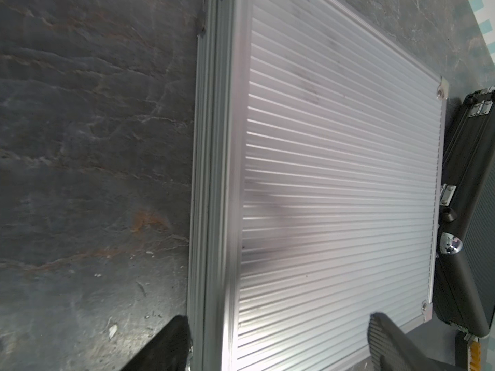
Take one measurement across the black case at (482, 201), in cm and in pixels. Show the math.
Actual span ≈ 41.7 cm
Edges: (470, 344), (493, 86)
Apparent span = √((493 − 470)² + (344 − 86)²) = 259 px
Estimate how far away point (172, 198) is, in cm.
14.0
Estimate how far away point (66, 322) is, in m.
0.12
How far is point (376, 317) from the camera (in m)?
0.09
